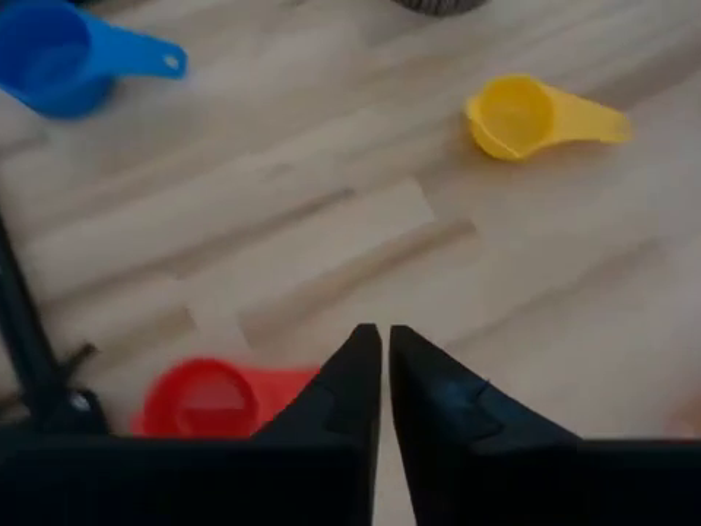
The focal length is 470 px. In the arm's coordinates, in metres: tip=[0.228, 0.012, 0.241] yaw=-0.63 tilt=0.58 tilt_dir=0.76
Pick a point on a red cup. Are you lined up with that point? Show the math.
Red cup: at (212, 398)
Going straight down, the gripper lands at: (321, 367)
Gap right in the picture: about -0.077 m
Gap up in the picture: about -0.022 m
Picture right, in the arm's axes = (cos(yaw), sin(yaw)) = (cos(-0.63), sin(-0.63)) = (0.808, -0.589)
Picture up, in the arm's axes = (-sin(yaw), cos(yaw)) = (0.589, 0.808)
Move = gap right * picture right + gap up * picture up = -0.077 * (0.808, -0.589) + (-0.022) * (0.589, 0.808) = (-0.075, 0.028) m
New position = tip + move = (0.228, 0.012) + (-0.075, 0.028) = (0.153, 0.040) m
Length of the move = sqrt((-0.075)^2 + 0.028^2) = 0.080 m
Lined up (within 0.02 m)? 0.080 >= 0.02, so no
